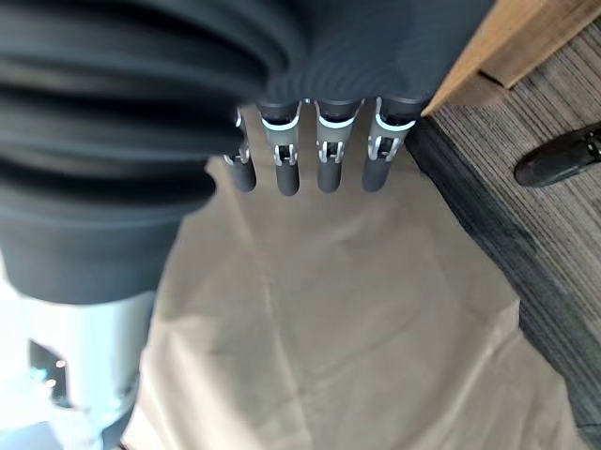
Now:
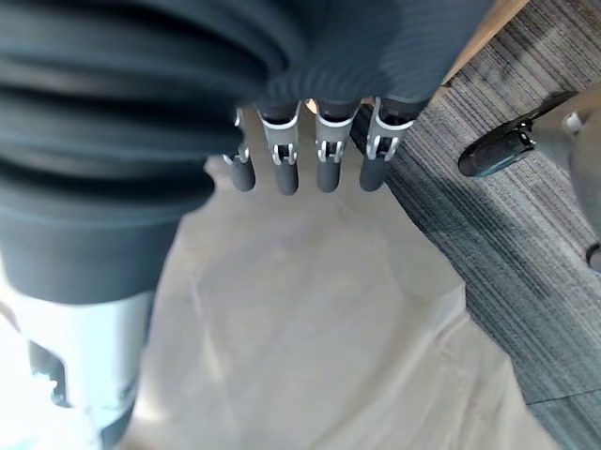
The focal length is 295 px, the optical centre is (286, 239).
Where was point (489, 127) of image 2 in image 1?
[551, 136]
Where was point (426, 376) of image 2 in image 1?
[485, 395]
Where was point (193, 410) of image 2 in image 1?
[267, 412]
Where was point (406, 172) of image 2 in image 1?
[455, 177]
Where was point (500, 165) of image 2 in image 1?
[561, 176]
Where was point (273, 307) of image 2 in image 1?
[337, 311]
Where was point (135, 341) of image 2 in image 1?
on the gripper
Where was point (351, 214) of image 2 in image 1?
[406, 219]
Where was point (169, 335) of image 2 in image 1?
[243, 333]
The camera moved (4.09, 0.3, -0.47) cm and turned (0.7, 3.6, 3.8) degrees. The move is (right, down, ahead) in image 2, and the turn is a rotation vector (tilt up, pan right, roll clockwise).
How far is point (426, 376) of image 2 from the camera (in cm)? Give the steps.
In image 1: (485, 395)
Lens distortion: small
With the camera's turn undone = (485, 395) rotated by (-0.7, -3.6, -3.8) degrees = (470, 381)
Shift in x = 470 - 426 = 44 px
Pixels from centre = 470 - 286 = 184 px
Depth = (focal length * move right - pixels from centre * move ahead) / shift = (295 * 4.09 - 184 * (-0.47)) / 44 = (1206.55 - (-86.48)) / 44 = 1293.03 / 44 = 29.4 cm
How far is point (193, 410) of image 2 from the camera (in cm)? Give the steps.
In image 1: (267, 412)
Lens distortion: small
With the camera's turn undone = (267, 412) rotated by (-0.7, -3.6, -3.8) degrees = (260, 419)
Shift in x = 260 - 193 = 67 px
Pixels from centre = 260 - 286 = -26 px
Depth = (focal length * move right - pixels from centre * move ahead) / shift = (295 * 4.09 - (-26) * (-0.47)) / 67 = (1206.55 - 12.22) / 67 = 1194.33 / 67 = 17.8 cm
